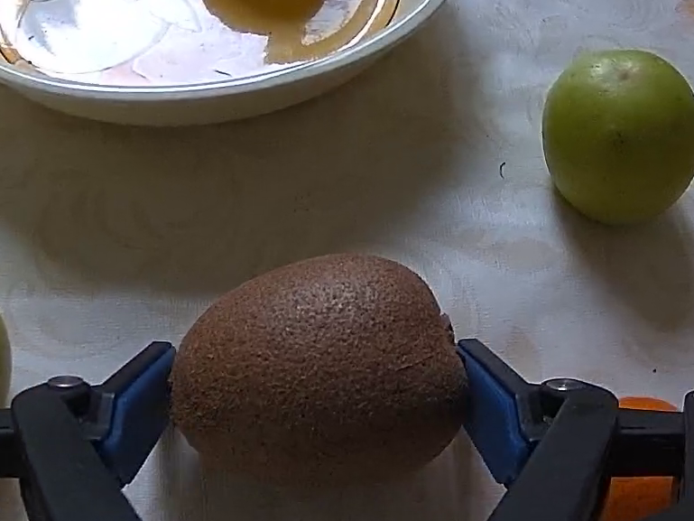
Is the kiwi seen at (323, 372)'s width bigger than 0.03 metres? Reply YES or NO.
YES.

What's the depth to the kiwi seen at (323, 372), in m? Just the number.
0.118

